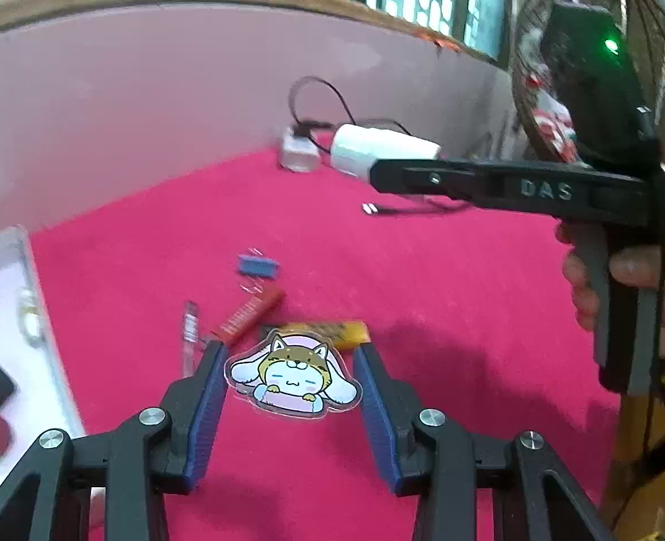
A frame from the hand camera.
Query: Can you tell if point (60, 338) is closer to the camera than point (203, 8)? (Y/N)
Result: Y
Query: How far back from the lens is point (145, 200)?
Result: roughly 15.3 inches
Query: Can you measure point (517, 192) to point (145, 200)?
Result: roughly 16.2 inches
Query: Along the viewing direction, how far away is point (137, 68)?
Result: roughly 12.7 inches
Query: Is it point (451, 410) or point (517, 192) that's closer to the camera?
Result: point (517, 192)
